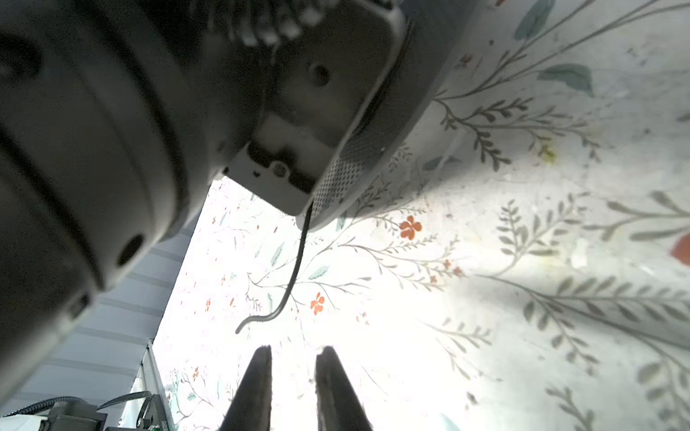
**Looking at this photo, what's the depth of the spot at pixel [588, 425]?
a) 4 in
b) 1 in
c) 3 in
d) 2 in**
a

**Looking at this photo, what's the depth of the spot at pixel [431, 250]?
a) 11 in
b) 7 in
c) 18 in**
b

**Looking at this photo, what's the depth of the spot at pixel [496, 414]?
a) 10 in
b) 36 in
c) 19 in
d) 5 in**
d

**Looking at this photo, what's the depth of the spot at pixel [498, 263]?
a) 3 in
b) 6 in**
b

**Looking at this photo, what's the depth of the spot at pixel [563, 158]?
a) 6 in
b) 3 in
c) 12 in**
a

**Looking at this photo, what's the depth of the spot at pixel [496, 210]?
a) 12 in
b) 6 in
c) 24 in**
b

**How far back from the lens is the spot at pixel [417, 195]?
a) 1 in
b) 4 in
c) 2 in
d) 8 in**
d

